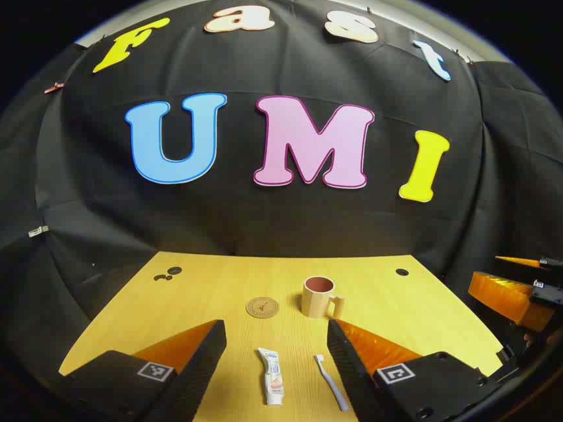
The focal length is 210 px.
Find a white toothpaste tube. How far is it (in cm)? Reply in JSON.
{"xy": [271, 375], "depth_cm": 30.2}
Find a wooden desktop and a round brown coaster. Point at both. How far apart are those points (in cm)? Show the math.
Wooden desktop: at (202, 298), depth ≈ 54.0 cm
Round brown coaster: at (262, 308), depth ≈ 51.6 cm
Gap in the image plane ≈ 17.6 cm
Depth gap = 54.0 - 51.6 = 2.4 cm
Distance = sqrt(gap in the image plane^2 + depth gap^2) = sqrt(17.6^2 + 2.4^2) = 17.8 cm
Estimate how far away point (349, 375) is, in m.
0.08
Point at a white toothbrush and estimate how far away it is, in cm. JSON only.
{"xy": [330, 381], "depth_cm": 29.2}
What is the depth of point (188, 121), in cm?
48.9
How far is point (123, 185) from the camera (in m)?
0.57
